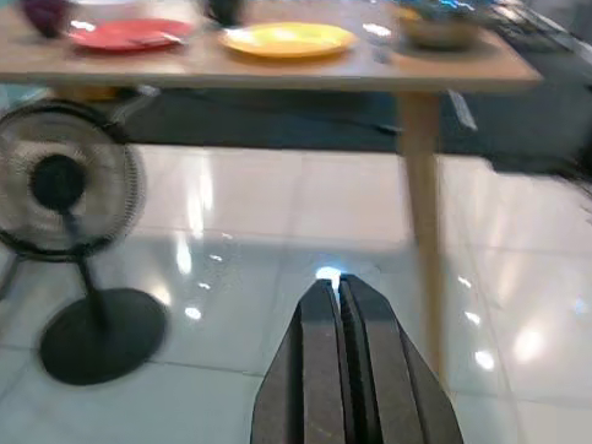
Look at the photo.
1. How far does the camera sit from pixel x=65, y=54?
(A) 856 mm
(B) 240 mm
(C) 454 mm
A
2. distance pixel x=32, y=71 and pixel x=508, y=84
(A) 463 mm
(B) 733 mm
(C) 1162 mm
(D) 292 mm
B
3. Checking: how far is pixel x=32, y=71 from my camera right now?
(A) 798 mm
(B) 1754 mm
A
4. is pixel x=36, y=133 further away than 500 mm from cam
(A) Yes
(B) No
A
